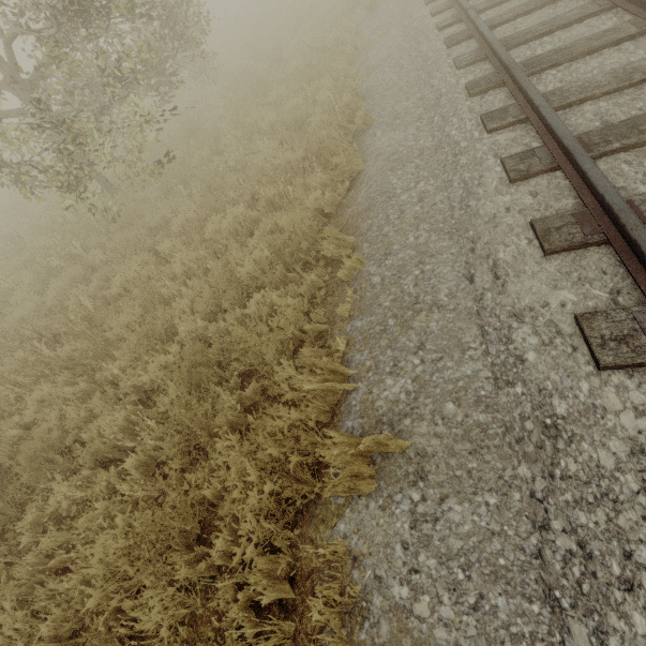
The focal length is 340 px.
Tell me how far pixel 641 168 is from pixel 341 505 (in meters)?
3.67

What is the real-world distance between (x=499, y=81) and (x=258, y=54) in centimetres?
1120

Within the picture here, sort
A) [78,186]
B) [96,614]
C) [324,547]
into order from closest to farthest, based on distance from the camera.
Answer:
1. [324,547]
2. [96,614]
3. [78,186]

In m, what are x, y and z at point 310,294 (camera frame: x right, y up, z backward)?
(-0.17, 0.37, -4.48)

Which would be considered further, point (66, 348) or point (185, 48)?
point (185, 48)

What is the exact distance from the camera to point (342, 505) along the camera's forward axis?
2.54m

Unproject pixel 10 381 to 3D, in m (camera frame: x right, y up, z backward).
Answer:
(-4.39, -0.83, -4.78)

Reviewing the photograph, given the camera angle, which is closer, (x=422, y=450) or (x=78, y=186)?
(x=422, y=450)

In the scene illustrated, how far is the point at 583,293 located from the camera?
7.98 ft

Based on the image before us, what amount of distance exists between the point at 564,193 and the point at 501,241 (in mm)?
700

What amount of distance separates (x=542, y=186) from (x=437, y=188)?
1113mm

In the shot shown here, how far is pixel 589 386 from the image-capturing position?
207cm

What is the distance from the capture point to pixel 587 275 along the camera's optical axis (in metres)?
2.50

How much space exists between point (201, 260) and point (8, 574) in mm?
4394

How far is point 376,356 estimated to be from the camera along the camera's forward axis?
118 inches

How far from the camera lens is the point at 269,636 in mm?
2473

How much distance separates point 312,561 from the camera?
2.55 m

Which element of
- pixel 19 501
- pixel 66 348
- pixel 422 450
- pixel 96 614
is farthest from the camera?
pixel 66 348

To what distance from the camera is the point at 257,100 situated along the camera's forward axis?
9.45 metres

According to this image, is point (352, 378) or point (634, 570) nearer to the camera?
point (634, 570)

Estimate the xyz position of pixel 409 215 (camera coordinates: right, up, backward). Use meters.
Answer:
(0.98, 1.20, -3.89)

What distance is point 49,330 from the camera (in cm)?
534

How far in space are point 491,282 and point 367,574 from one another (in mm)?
2330
